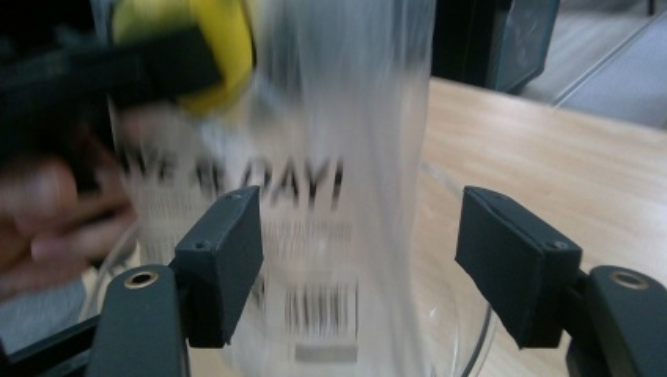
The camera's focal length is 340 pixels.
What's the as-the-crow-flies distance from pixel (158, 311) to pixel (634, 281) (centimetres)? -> 8.3
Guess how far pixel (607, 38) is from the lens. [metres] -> 2.172
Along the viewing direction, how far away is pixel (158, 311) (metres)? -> 0.054
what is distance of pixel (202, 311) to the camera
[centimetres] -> 6.8
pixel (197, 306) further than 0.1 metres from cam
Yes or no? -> No
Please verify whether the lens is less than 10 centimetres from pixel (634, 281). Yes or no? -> Yes
